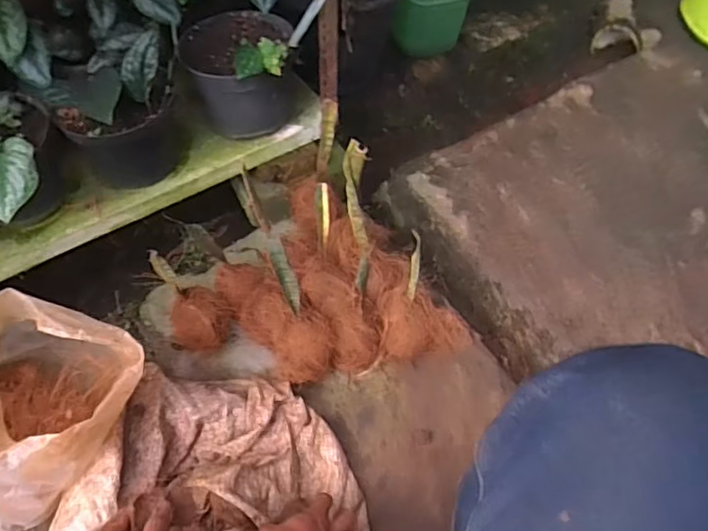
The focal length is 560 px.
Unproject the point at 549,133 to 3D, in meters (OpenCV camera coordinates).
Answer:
(0.388, -0.258, 1.181)

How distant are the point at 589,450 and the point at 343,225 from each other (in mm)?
652

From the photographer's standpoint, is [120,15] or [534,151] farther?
[534,151]

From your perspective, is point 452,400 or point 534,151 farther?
point 534,151

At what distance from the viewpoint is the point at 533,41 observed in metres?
1.411

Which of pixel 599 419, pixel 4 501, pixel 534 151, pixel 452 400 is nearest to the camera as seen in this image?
pixel 599 419

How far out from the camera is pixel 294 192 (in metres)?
0.979

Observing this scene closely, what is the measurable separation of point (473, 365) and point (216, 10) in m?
0.711

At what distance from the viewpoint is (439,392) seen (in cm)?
85.4

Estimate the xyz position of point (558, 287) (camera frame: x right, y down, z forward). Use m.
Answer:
(0.349, 0.044, 0.992)

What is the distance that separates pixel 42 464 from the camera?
0.554 m

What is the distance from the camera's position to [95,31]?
2.806ft

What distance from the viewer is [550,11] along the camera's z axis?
4.530 ft

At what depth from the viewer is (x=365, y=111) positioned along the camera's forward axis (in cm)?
132.9

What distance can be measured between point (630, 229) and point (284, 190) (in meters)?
0.618

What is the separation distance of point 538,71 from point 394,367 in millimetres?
941

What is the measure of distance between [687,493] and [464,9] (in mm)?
1200

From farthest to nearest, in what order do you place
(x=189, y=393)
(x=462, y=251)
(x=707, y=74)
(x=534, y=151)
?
(x=707, y=74) > (x=534, y=151) > (x=462, y=251) > (x=189, y=393)

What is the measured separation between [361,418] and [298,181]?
0.417 m

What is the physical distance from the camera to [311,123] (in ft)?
3.168

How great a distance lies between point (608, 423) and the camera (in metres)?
0.307

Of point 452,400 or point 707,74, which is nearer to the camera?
point 452,400

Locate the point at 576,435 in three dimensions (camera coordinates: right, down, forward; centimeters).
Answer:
(12.5, 9.8, 31.9)
